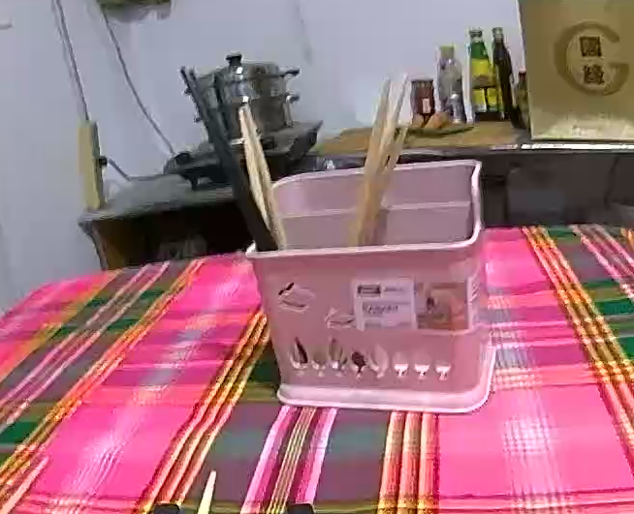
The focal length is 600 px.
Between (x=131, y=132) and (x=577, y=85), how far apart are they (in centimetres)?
123.2

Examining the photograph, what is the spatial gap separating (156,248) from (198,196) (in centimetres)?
31.6

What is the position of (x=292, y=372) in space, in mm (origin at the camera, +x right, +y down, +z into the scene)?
(-17, 79, 403)

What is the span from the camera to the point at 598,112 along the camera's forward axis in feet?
3.745

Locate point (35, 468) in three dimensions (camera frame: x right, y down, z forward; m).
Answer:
(-0.195, 0.144, 0.362)

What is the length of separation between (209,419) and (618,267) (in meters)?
0.418

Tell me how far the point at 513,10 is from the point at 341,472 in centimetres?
154.1

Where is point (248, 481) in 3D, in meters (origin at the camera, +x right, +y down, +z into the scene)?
(-0.038, 0.129, 0.325)

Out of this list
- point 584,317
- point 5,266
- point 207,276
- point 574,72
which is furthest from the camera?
point 5,266

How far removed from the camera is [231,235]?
5.239 ft

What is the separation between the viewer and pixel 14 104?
128.1 centimetres

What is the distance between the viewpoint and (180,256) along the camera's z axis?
1.574 metres

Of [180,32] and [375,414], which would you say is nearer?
[375,414]

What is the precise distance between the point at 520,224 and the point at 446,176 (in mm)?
1239

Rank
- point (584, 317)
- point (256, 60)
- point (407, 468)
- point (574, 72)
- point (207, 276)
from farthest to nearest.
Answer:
point (256, 60)
point (574, 72)
point (207, 276)
point (584, 317)
point (407, 468)

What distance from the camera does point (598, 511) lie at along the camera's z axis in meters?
0.255

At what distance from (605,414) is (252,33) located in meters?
1.627

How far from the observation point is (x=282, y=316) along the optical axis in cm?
38.8

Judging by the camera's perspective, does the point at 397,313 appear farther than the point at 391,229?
No

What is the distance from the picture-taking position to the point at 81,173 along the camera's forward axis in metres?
1.484

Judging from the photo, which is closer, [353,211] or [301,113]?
[353,211]

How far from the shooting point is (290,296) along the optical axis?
381 mm

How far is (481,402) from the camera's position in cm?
36.5
